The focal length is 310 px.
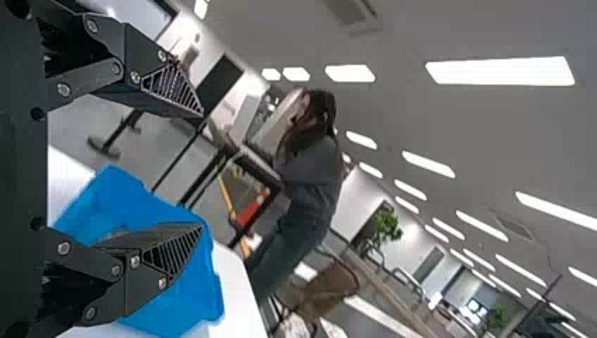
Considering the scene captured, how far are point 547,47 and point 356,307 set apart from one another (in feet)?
13.023

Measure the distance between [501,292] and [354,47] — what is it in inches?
222.75

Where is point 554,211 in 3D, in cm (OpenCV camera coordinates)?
(306.8, 54.0, 369.7)

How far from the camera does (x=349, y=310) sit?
4200 millimetres

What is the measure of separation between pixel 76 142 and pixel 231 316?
120.97 inches

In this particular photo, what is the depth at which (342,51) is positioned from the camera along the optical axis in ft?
13.476

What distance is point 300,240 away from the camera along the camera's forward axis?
5.392ft

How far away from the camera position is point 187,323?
405mm

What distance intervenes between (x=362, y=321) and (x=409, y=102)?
3.045 m

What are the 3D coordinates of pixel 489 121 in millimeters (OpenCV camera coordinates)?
(1983, -489, 3227)

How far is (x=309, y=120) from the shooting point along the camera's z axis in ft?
5.262

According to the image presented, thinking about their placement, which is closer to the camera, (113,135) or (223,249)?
(223,249)

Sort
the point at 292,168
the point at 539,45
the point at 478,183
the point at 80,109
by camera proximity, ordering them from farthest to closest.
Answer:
1. the point at 478,183
2. the point at 80,109
3. the point at 539,45
4. the point at 292,168

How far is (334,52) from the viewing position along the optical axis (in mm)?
4306

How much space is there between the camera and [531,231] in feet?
15.623

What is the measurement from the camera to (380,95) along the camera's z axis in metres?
4.396

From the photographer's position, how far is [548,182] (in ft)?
11.095

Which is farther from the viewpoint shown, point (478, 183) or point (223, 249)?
point (478, 183)

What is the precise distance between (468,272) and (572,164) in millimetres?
4261

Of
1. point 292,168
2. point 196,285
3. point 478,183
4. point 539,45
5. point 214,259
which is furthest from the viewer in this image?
point 478,183

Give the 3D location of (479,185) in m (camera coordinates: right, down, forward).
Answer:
(2.715, 0.268, 4.669)

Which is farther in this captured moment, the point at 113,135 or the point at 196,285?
the point at 113,135

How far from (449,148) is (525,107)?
5.417ft
